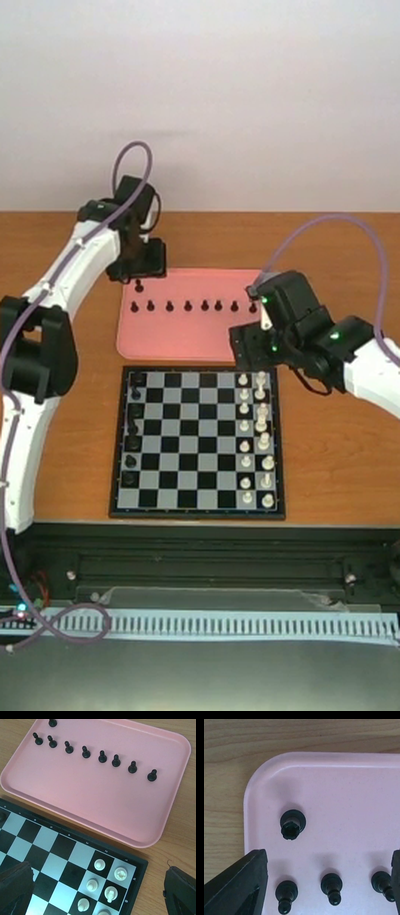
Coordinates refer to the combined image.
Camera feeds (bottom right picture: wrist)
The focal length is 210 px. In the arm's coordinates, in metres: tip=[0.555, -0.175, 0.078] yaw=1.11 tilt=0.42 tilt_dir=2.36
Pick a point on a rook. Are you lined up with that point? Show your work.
Rook: pixel (292, 824)
Where the gripper would land: (319, 832)
Gap right in the picture ≈ -0.018 m
Gap up in the picture ≈ 0.011 m
Picture right, in the arm's axes = (cos(yaw), sin(yaw)) = (cos(1.11), sin(1.11)) = (0.445, 0.896)
Picture up, in the arm's axes = (-sin(yaw), cos(yaw)) = (-0.896, 0.445)
Move = gap right × picture right + gap up × picture up = -0.018 × (0.445, 0.896) + 0.011 × (-0.896, 0.445) = (-0.018, -0.011) m
Goal = tip + move = (0.555, -0.175) + (-0.018, -0.011) = (0.537, -0.186) m
Length of the move = √((-0.018)² + (-0.011)²) = 0.021 m
Lined up (within 0.02 m)? 0.021 ≥ 0.02, so no
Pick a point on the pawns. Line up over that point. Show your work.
Pawns: pixel (332, 887)
Where the gripper would land: (319, 832)
Gap right in the picture ≈ 0.008 m
Gap up in the picture ≈ -0.036 m
Picture right, in the arm's axes = (cos(yaw), sin(yaw)) = (cos(1.11), sin(1.11)) = (0.445, 0.896)
Picture up, in the arm's axes = (-sin(yaw), cos(yaw)) = (-0.896, 0.445)
Move = gap right × picture right + gap up × picture up = 0.008 × (0.445, 0.896) + (-0.036) × (-0.896, 0.445) = (0.036, -0.009) m
Goal = tip + move = (0.555, -0.175) + (0.036, -0.009) = (0.591, -0.184) m
Length of the move = √(0.036² + (-0.009)²) = 0.037 m
Already lined up (within 0.02 m)? 0.037 ≥ 0.02, so no
